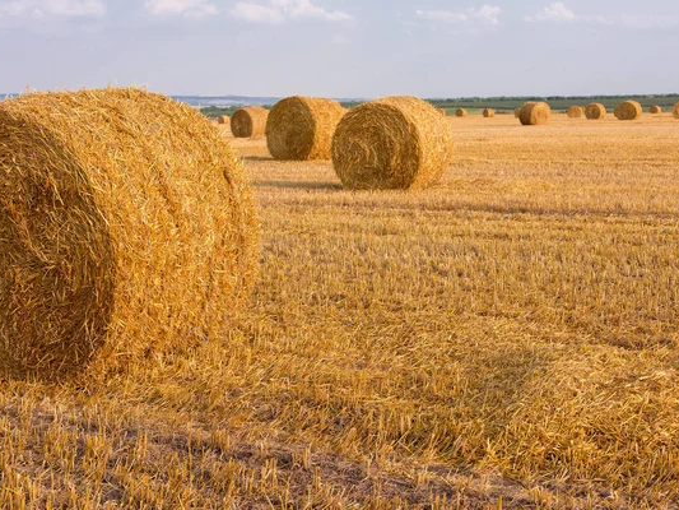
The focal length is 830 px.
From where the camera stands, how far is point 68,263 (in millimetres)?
5181

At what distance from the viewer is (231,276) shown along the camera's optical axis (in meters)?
6.42

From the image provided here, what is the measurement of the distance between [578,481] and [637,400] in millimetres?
958

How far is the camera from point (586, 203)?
12.5 meters

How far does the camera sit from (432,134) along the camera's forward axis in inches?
593

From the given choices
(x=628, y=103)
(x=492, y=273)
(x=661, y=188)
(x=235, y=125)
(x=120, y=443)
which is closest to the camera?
(x=120, y=443)

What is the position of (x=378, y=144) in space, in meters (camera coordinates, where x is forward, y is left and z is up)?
(14.90, -0.70, 1.97)

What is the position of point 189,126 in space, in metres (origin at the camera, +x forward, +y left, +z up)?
(6.28, 1.13, 0.97)

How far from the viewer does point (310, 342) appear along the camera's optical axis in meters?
6.15

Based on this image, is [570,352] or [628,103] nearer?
[570,352]

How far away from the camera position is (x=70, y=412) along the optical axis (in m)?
4.80

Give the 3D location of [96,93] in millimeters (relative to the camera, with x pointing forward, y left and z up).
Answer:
(5961, 1746, 1156)

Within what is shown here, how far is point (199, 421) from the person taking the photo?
189 inches

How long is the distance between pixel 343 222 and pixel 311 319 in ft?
14.9

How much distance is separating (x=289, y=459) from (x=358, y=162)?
11.2 m

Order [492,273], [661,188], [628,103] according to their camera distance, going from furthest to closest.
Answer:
[628,103] > [661,188] > [492,273]

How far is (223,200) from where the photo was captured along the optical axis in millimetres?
6319

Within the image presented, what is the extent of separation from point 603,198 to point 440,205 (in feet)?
8.55

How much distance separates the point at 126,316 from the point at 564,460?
2.80 m

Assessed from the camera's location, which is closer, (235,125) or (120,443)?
(120,443)

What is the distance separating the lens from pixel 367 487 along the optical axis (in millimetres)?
3993

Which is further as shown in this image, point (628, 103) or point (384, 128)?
point (628, 103)

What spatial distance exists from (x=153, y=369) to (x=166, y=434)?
47.3 inches
